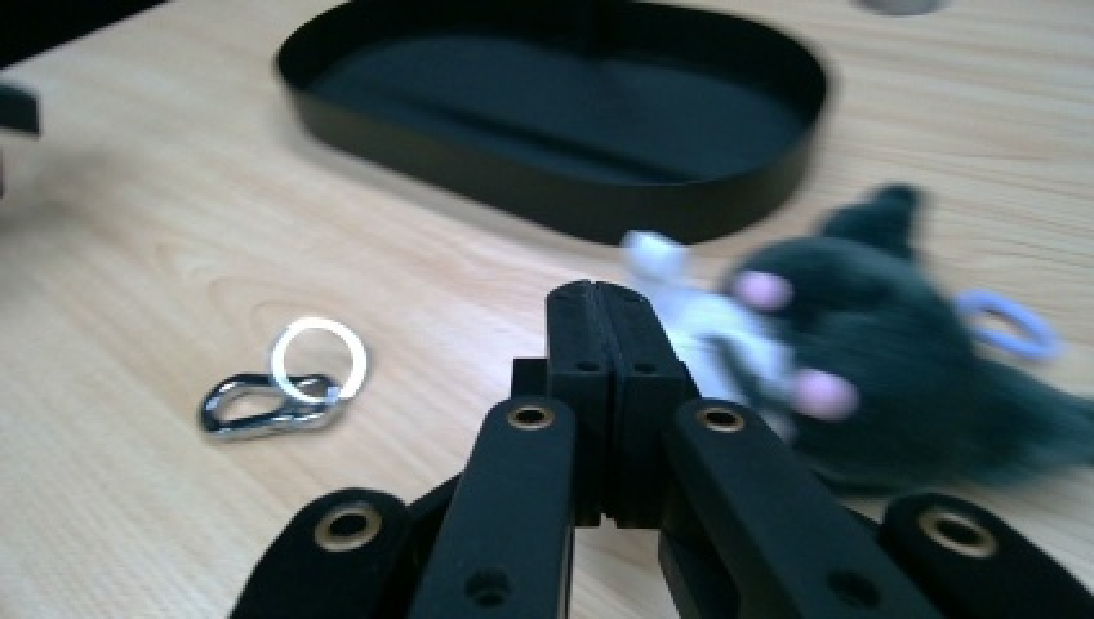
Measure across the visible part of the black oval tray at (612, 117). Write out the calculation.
Real span: about 25.0 cm
Edges: (303, 121), (816, 121)
Span in pixels = 816 - 303 = 513 px
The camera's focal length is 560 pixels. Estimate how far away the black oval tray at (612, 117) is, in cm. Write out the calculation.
Depth = focal length * real span / span in pixels = 560 * 25.0 / 513 = 27.3 cm
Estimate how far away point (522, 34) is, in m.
0.35
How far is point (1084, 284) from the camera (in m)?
0.19
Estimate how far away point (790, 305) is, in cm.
13.2
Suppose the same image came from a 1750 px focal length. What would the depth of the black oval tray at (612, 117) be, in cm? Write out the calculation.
Depth = focal length * real span / span in pixels = 1750 * 25.0 / 513 = 85.3 cm
